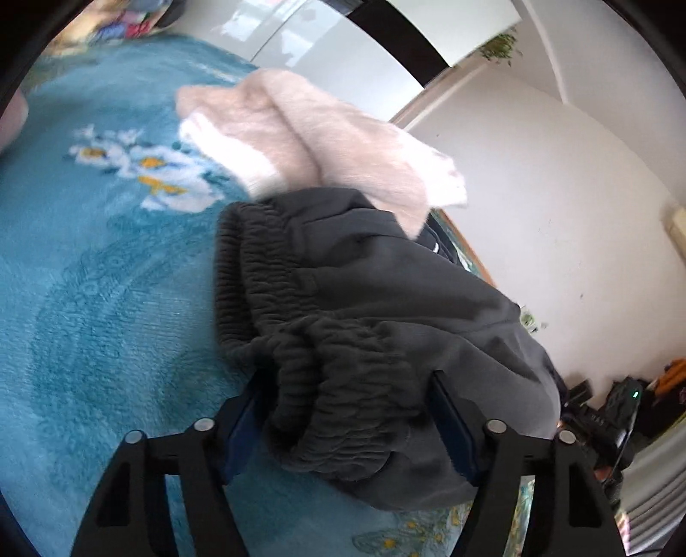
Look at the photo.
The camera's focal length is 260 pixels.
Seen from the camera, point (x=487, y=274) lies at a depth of 108.9cm.
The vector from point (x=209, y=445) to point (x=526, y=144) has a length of 296.6cm.
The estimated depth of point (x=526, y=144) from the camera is 179.5cm.
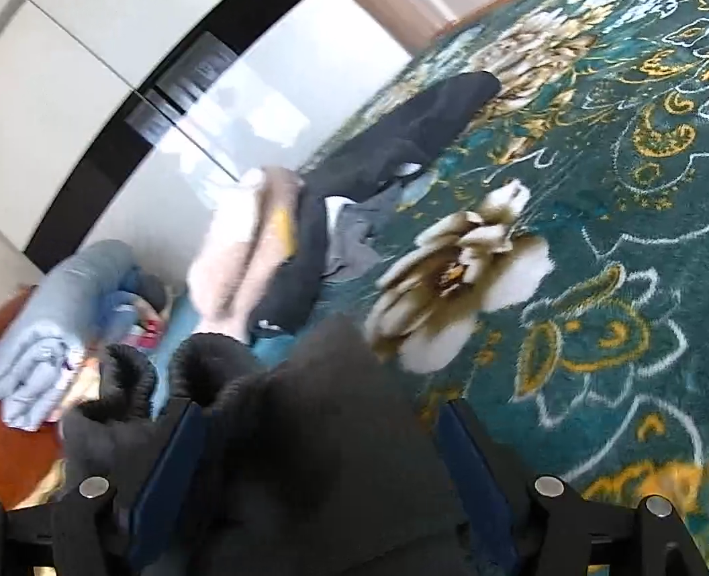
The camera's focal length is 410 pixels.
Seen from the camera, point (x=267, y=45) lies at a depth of 167.6cm.
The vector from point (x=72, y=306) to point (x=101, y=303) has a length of 19.2cm.
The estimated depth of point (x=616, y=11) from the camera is 34.4cm.
